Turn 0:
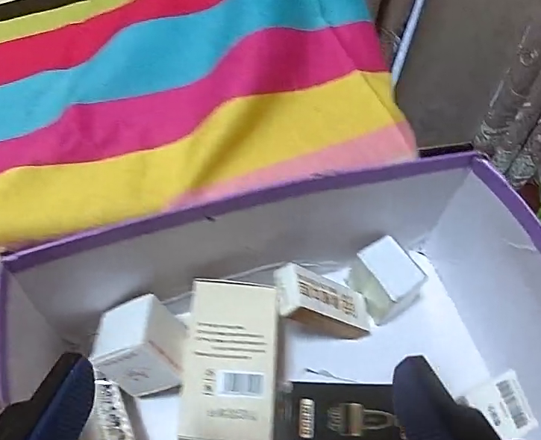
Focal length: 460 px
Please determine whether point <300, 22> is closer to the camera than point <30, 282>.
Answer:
no
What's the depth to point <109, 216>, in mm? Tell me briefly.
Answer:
Point <109, 216> appears at a camera distance of 225 mm.
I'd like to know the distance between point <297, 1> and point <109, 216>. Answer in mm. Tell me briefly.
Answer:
The distance of point <297, 1> from point <109, 216> is about 191 mm.
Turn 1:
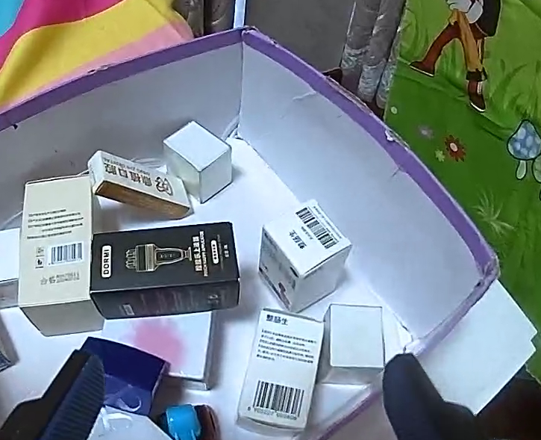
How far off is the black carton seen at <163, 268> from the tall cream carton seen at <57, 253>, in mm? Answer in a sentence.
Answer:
The black carton seen at <163, 268> lies at a distance from the tall cream carton seen at <57, 253> of about 77 mm.
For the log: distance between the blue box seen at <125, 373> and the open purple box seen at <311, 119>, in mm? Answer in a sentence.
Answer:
The distance of the blue box seen at <125, 373> from the open purple box seen at <311, 119> is about 207 mm.
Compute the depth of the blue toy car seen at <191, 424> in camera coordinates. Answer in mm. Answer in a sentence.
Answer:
The distance between the lens and the blue toy car seen at <191, 424> is 225 mm.
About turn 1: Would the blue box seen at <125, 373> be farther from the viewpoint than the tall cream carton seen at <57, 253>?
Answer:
no
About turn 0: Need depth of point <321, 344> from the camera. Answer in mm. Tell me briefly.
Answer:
The z-distance from the camera to point <321, 344> is 307 mm.
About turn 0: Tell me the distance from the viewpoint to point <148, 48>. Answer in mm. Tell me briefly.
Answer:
Point <148, 48> has a depth from the camera of 283 mm.
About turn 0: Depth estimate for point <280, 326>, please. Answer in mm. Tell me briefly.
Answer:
Point <280, 326> appears at a camera distance of 308 mm.
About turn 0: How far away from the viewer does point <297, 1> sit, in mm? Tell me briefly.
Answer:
Point <297, 1> sits 291 mm from the camera.
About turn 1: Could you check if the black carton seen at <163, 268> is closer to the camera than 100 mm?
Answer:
no
